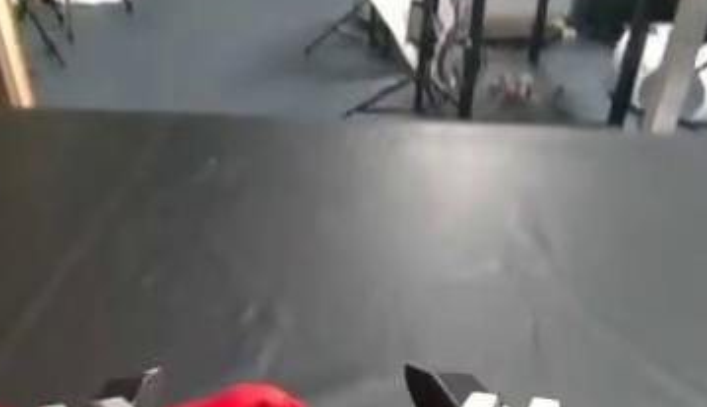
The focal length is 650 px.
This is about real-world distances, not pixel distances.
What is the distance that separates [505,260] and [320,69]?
2.873 metres

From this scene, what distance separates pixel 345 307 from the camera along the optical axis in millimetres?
326

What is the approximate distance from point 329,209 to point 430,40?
6.317 feet

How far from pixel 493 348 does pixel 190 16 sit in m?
4.063

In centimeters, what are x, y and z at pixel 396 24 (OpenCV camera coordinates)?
(18.3, -80.9, 303.2)

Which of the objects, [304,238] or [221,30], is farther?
[221,30]

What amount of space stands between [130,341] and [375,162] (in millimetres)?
226

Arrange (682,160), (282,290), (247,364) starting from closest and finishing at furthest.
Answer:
(247,364)
(282,290)
(682,160)

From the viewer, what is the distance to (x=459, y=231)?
39.2 centimetres

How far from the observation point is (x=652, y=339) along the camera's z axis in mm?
319

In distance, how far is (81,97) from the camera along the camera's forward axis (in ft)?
9.302

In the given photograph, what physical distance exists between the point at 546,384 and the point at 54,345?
22.5cm

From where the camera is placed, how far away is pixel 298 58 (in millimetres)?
3328

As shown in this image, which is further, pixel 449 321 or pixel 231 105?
pixel 231 105

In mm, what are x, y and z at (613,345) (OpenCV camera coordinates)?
(117, 65, 315)

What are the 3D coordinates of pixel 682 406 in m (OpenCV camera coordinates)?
(0.134, 0.084, 0.285)

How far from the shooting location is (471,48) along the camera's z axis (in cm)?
211.1

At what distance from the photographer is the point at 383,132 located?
50.7cm

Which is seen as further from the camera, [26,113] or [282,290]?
[26,113]

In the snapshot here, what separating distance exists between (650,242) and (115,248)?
0.997ft

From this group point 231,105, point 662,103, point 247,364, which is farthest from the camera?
point 231,105

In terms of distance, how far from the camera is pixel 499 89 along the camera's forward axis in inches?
110.99

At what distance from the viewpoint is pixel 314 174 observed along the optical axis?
44.7cm
